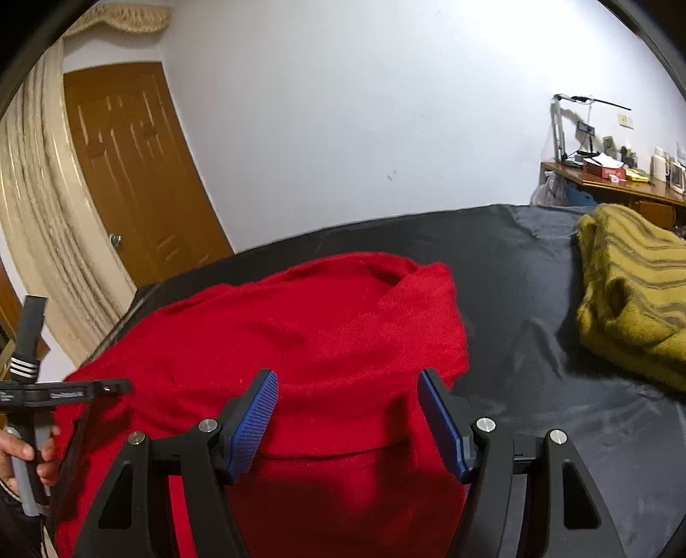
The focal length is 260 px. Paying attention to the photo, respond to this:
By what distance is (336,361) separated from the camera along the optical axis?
0.163 metres

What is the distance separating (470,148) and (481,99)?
0.993 ft

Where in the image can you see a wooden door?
[133, 172]

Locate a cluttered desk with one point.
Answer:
(613, 180)

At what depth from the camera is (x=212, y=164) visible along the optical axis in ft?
4.701

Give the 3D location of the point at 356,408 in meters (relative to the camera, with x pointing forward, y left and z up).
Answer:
(0.139, -0.005, -0.061)

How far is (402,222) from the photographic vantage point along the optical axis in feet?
1.375

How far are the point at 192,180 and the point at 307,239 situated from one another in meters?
1.512

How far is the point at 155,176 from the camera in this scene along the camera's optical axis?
112.8 cm

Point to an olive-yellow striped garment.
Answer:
(635, 292)

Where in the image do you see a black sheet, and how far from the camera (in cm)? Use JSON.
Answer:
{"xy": [536, 344], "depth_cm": 16.5}

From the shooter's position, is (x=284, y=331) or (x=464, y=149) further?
(x=464, y=149)

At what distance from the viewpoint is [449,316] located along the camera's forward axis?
0.641 ft

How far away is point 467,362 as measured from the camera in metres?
0.175

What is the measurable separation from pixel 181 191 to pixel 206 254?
0.461 metres

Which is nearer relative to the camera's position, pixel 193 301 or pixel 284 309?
pixel 284 309

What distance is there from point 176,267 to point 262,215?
65.0 cm

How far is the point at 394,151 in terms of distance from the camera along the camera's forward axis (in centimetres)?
123.8

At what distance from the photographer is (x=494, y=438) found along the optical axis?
6.4 centimetres

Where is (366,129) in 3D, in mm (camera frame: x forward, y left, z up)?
(1193, -103, 907)

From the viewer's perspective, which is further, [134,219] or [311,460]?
[134,219]
